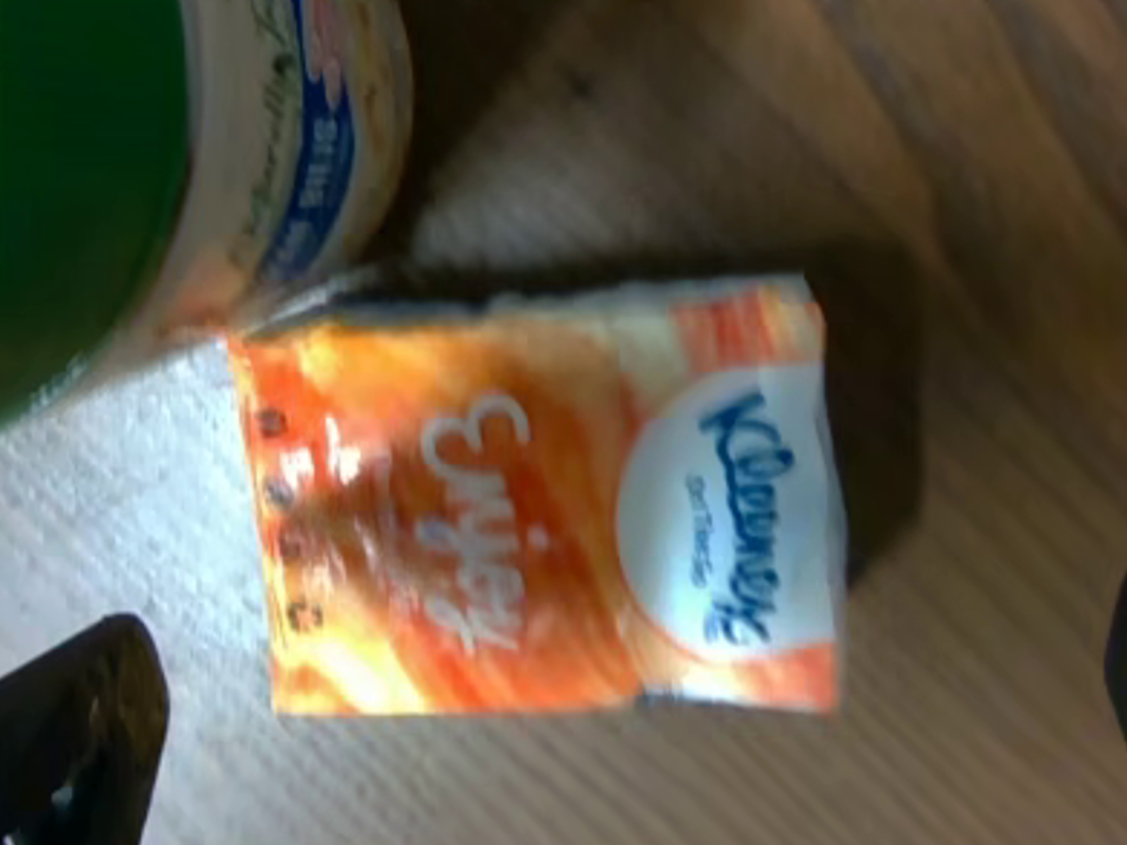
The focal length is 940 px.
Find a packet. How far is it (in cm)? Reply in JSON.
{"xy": [551, 511], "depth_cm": 10.8}
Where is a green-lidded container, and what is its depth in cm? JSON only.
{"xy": [21, 162], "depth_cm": 5.6}
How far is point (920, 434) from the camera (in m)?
0.13
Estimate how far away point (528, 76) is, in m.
0.13
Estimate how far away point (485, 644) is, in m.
0.11
